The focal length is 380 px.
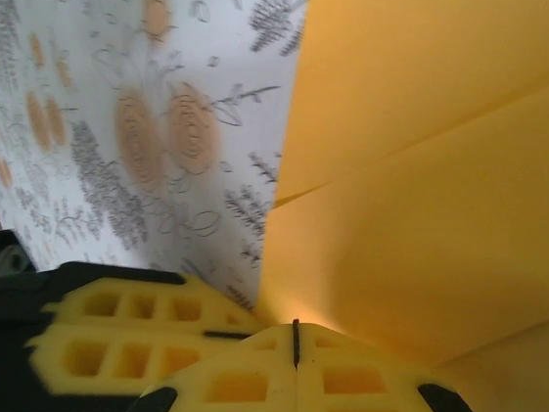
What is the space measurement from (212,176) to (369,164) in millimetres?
59

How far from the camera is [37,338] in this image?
100 mm

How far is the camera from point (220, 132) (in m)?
0.112

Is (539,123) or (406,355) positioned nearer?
(539,123)

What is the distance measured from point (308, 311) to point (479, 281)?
0.049 metres

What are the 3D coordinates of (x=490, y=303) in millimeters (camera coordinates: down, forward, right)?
(18, 67, 39)

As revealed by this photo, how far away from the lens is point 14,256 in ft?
0.478

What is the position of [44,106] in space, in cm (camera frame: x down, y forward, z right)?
(-6.1, 23.5, -14.0)

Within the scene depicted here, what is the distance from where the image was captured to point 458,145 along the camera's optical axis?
6.3cm

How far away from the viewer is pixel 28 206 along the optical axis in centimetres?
36.4

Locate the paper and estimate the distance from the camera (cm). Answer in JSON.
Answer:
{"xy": [445, 158], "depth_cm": 6.5}

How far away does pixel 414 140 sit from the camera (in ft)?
0.225

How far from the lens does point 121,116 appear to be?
15.9 cm

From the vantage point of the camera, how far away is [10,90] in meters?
0.289

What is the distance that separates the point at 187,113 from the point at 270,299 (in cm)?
6.4

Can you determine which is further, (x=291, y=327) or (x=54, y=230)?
(x=54, y=230)

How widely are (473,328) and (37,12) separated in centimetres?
23.8

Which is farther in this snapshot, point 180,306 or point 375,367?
point 180,306
